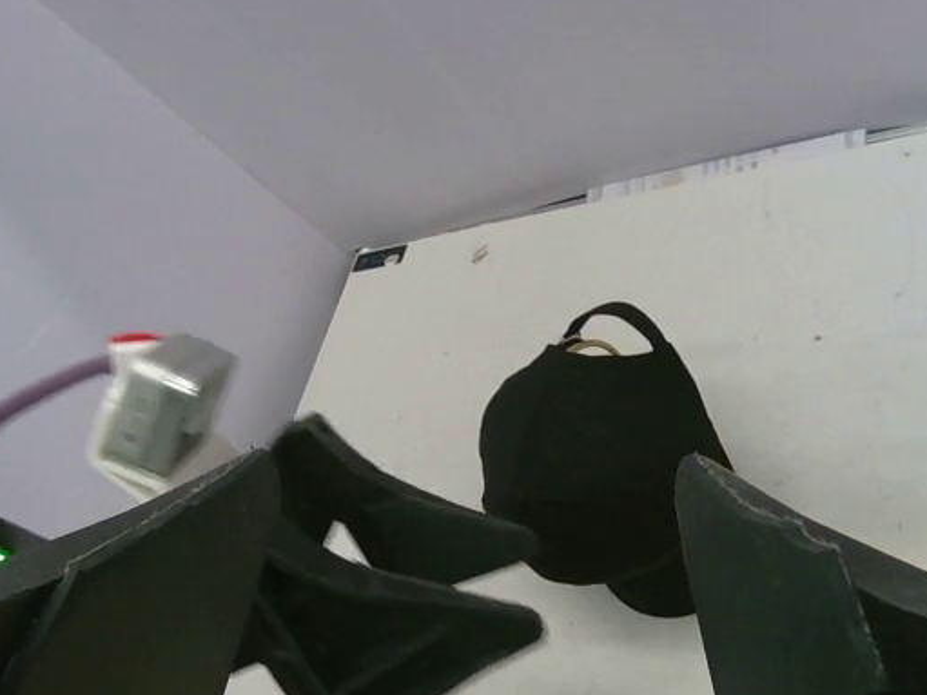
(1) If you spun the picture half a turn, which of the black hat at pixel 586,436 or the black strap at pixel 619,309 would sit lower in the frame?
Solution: the black strap
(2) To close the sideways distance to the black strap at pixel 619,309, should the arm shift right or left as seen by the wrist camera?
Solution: right
